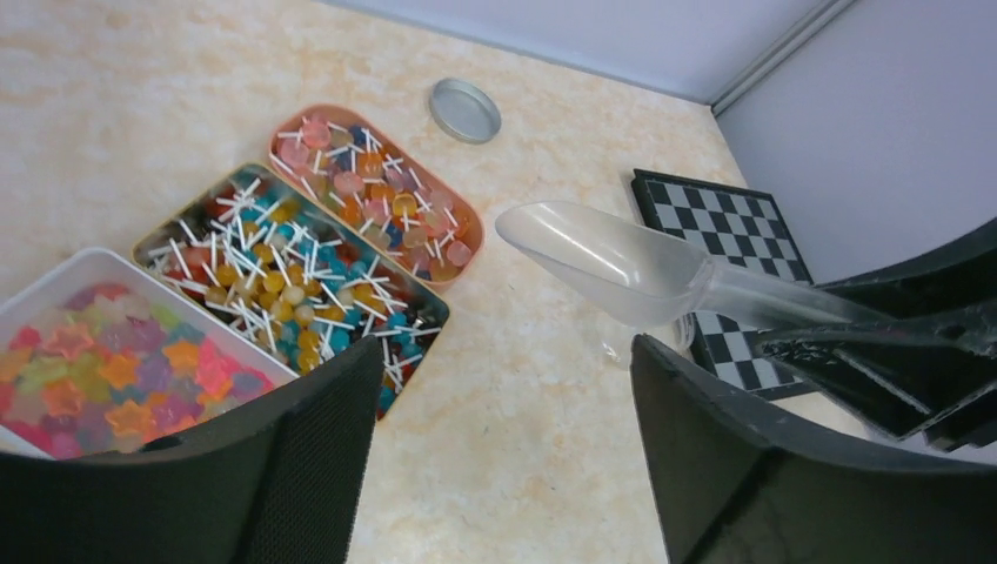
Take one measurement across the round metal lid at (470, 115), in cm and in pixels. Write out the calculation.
Actual size ≈ 8.5 cm
Endpoints: (432, 90), (496, 133)
Size in pixels = sqrt((496 - 432)^2 + (133 - 90)^2) = 77 px
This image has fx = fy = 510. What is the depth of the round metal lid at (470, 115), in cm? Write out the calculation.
Depth = focal length * actual size / size in pixels = 510 * 8.5 / 77 = 56.3 cm
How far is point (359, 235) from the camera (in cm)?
38.6
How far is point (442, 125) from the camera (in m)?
0.550
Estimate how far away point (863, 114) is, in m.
0.744
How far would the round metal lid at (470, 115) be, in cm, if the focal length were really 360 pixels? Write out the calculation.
Depth = focal length * actual size / size in pixels = 360 * 8.5 / 77 = 39.7 cm
